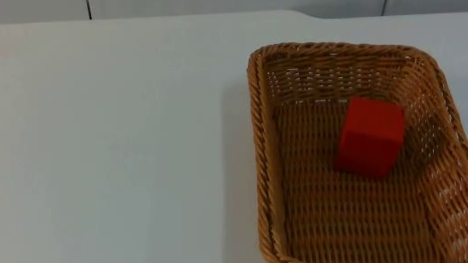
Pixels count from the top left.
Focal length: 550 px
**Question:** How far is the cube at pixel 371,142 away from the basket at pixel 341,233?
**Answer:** 8.5 cm

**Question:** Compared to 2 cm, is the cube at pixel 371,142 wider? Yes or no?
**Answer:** yes

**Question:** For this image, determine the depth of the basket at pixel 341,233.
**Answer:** 48.1 cm

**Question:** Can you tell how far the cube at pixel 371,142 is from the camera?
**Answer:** 48.8 cm

